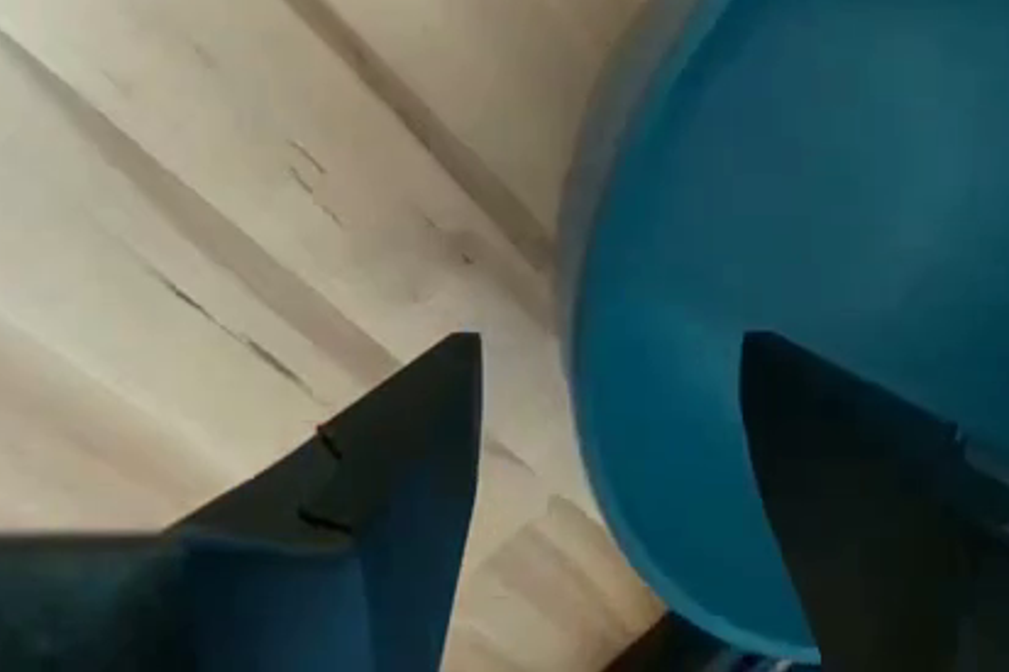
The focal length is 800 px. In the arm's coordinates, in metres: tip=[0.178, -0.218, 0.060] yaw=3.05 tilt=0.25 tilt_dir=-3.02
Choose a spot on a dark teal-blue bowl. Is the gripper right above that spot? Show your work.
Dark teal-blue bowl: pixel (963, 162)
Where the gripper would land: (507, 213)
Error right in the picture ≈ 0.107 m
Error up in the picture ≈ 0.010 m
Picture right, in the arm's axes = (cos(yaw), sin(yaw)) = (cos(3.05), sin(3.05)) = (-0.996, 0.091)
Picture up, in the arm's axes = (-sin(yaw), cos(yaw)) = (-0.091, -0.996)
Move = error right · picture right + error up · picture up = 0.107 · (-0.996, 0.091) + 0.010 · (-0.091, -0.996) = (-0.107, 0.000) m
New position = tip + move = (0.178, -0.218) + (-0.107, 0.000) = (0.071, -0.218) m
Distance to move = √((-0.107)² + 0.000²) = 0.107 m
Lined up (within 0.02 m)? 0.107 ≥ 0.02, so no
